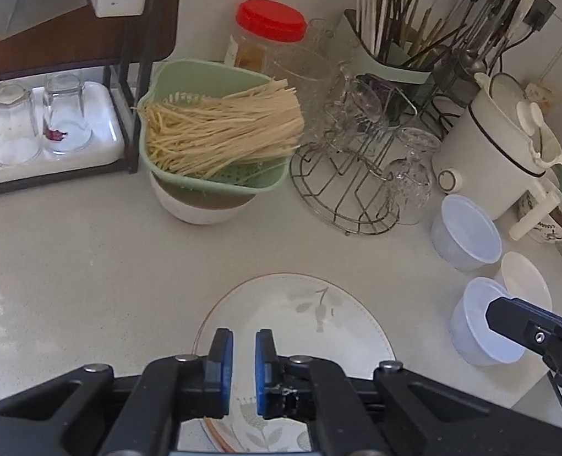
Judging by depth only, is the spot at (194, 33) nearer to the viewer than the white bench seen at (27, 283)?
no
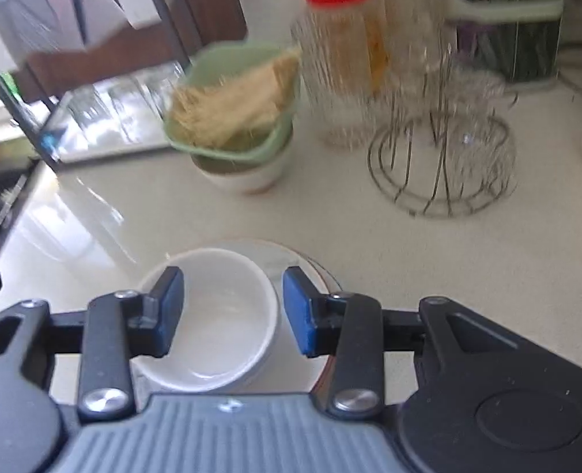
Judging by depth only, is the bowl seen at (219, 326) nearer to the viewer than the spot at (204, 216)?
yes
